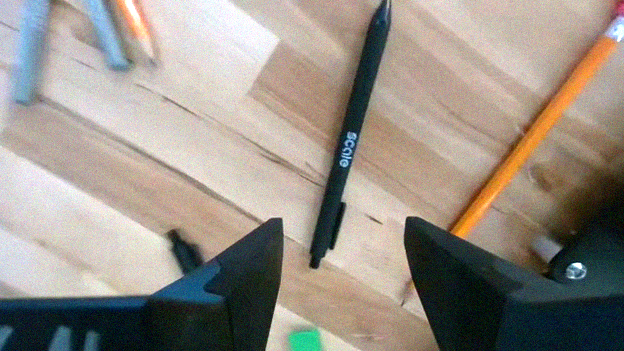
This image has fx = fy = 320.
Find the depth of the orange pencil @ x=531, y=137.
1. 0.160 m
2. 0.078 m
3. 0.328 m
1

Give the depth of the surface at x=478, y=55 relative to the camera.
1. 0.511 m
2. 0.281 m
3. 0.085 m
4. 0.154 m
4

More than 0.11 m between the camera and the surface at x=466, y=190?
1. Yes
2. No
1

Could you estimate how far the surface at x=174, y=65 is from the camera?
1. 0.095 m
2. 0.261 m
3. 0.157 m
3

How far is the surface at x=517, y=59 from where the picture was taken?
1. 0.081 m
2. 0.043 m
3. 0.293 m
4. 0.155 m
4

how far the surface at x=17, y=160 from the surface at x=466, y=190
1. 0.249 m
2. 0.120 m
1

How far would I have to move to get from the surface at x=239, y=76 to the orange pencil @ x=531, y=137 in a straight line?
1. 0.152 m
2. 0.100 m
1

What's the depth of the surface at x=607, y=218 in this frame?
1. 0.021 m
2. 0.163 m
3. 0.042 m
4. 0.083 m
2

